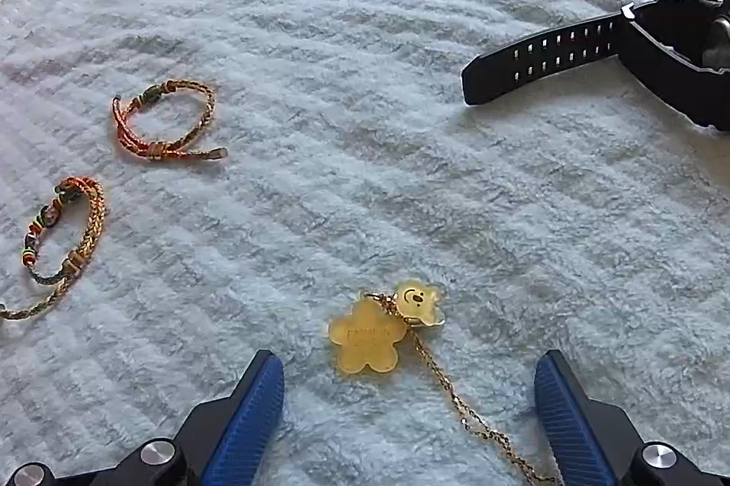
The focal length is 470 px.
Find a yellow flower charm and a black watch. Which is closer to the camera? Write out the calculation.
Yellow flower charm: at (366, 336), depth ~ 12.4 cm
Black watch: at (705, 54), depth ~ 16.9 cm
Compare the depths: 12.4 < 16.9
Closer to the camera: yellow flower charm
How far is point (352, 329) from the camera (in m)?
0.125
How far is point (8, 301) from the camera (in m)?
0.145
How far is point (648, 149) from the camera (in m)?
0.151
